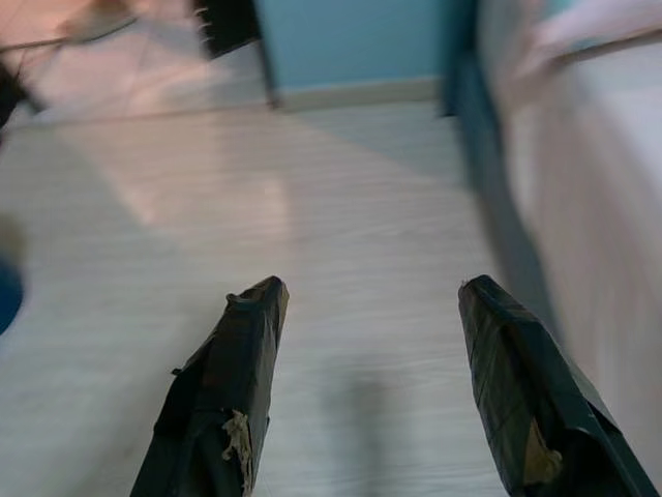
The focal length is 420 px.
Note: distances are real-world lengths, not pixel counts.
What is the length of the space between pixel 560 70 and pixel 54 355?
0.98 metres

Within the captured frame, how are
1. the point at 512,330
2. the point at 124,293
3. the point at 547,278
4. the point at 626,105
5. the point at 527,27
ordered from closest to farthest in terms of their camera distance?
1. the point at 512,330
2. the point at 626,105
3. the point at 527,27
4. the point at 547,278
5. the point at 124,293

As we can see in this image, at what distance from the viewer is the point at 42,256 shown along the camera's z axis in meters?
0.93

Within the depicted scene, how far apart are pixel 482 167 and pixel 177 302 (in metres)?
0.65

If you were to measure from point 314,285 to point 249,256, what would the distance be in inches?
6.06

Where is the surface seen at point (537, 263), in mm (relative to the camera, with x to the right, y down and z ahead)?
(279, 28, 579)

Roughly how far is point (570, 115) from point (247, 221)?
2.115 feet

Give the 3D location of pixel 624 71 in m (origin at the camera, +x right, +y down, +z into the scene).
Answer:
(0.311, -0.183, 0.454)

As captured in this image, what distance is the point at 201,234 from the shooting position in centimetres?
91.8

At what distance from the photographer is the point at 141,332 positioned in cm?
83.1

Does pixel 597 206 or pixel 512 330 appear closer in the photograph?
pixel 512 330

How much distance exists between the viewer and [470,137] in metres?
0.86

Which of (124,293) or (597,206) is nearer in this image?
(597,206)

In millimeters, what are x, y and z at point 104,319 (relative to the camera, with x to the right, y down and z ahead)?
(-461, 153, 850)

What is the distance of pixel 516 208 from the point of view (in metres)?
0.62

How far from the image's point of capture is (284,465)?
67.6 centimetres

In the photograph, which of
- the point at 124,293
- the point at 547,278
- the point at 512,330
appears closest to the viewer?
the point at 512,330

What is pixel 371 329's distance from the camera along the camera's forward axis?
790mm

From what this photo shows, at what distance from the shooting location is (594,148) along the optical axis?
0.45 meters

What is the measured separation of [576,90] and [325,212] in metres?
0.54

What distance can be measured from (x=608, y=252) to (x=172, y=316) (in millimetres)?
736

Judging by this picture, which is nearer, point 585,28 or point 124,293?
point 585,28

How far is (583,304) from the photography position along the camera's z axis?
0.47m
